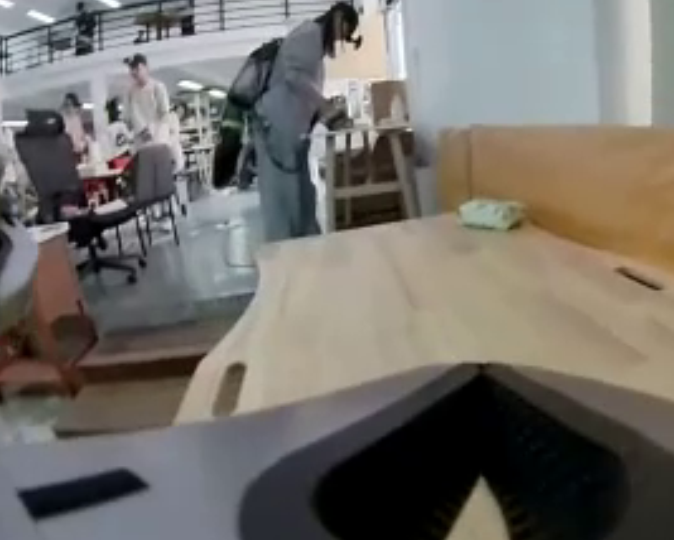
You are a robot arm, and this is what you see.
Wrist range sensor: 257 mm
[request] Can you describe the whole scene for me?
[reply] A light wooden surface fills much of the view, with a small pale green item lying near its raised back edge and part of a gripper along the bottom. Behind it, a person in grey with a backpack leans over a wooden stand. Further back is a busy room with more people, office chairs, and an upper level behind a railing.
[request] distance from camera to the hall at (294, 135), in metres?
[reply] 1.910
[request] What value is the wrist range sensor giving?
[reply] The wrist range sensor reads 257 mm.
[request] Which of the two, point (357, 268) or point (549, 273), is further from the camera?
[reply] point (357, 268)
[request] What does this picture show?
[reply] It shows a wooden work surface seen from just above a gripper, with people and office chairs in a large indoor space behind it.
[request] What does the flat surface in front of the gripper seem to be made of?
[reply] Light-coloured wood
